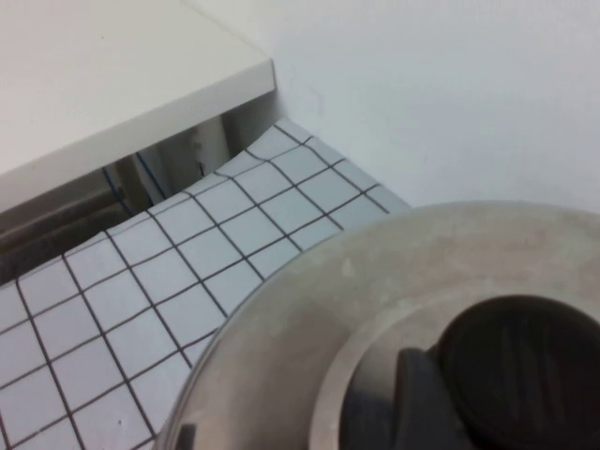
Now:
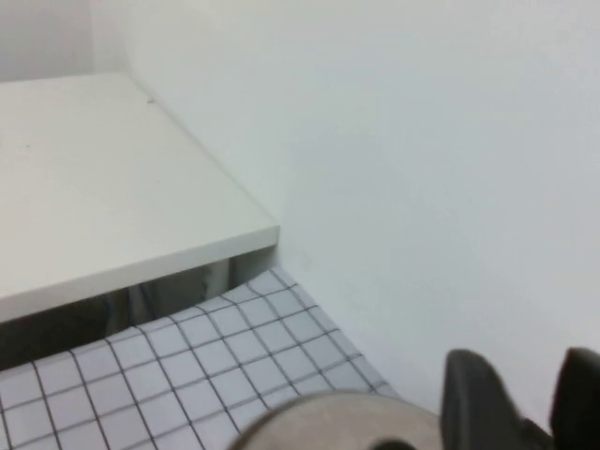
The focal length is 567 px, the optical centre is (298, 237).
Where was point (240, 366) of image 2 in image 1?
[245, 257]
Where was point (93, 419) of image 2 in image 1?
[43, 364]
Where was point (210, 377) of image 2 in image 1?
[203, 277]
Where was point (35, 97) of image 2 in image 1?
out of view
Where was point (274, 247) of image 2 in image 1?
[274, 93]
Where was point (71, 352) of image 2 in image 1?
[18, 280]
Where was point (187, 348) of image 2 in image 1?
[170, 246]
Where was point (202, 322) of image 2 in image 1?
[188, 208]
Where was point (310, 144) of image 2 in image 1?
out of view
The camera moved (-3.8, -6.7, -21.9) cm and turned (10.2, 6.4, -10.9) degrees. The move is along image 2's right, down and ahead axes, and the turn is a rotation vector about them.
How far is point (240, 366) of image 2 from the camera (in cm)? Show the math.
Same point in image 1: (245, 257)
Lens distortion: small
Without the rotation = (245, 257) rotated by (-10.2, -6.4, 10.9) degrees = (166, 343)
Parallax in x = 166 - 240 = -74 px
Pixels from centre = 166 - 298 = -132 px
Depth = (focal length · move right - pixels from centre · move ahead) / parallax = (567 · (-3.8) - (-132) · (-21.9)) / (-74) = (-2154.6 - 2890.8) / (-74) = -5045.4 / (-74) = 68.2 cm
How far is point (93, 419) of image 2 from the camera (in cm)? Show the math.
Same point in image 1: (43, 364)
Lens distortion: small
Without the rotation = (43, 364) rotated by (-10.2, -6.4, 10.9) degrees = (-86, 423)
Parallax in x = -86 - 93 = -179 px
Pixels from centre = -86 - 298 = -384 px
Depth = (focal length · move right - pixels from centre · move ahead) / parallax = (567 · (-3.8) - (-384) · (-21.9)) / (-179) = (-2154.6 - 8409.6) / (-179) = -10564.2 / (-179) = 59.0 cm
